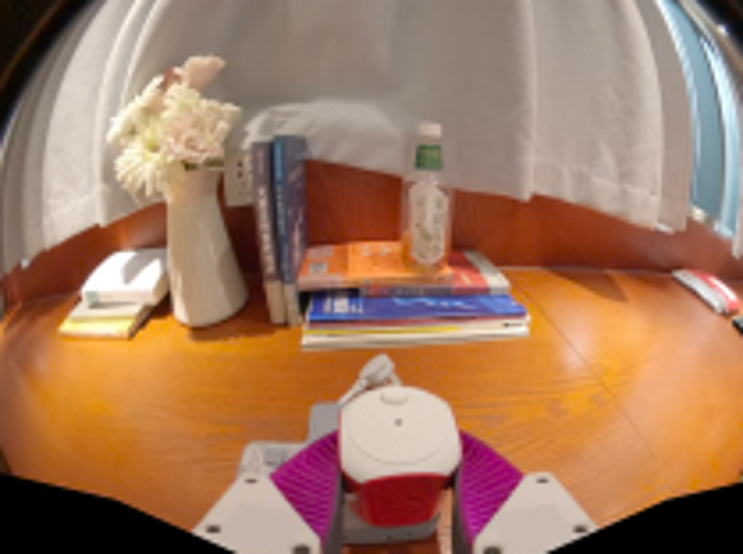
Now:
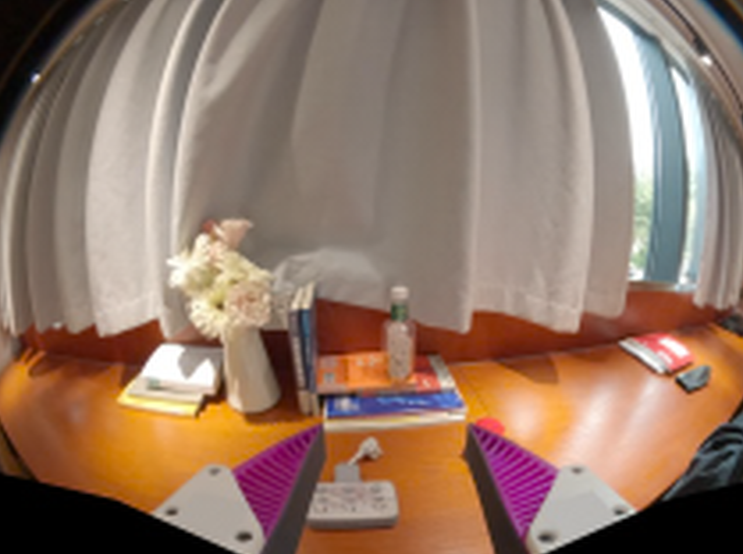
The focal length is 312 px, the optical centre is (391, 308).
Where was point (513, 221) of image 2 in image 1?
[568, 88]
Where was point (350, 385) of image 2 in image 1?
[349, 275]
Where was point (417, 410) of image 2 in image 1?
[456, 314]
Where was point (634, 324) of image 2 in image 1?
[682, 260]
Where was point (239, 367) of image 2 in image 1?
[184, 253]
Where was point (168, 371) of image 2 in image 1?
[109, 280]
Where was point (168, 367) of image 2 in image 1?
[111, 276]
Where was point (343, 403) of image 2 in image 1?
[337, 303]
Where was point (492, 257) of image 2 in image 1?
[545, 125]
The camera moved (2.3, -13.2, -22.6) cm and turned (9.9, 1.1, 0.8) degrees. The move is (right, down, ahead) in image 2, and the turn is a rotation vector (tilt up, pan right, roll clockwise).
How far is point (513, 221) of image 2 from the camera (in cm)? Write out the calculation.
Same point in image 1: (568, 88)
Lens distortion: too large to triangulate
Depth by eye ≈ 68.3 cm
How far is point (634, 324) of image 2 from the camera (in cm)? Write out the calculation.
Same point in image 1: (682, 260)
Lens distortion: too large to triangulate
Depth by eye ≈ 89.2 cm
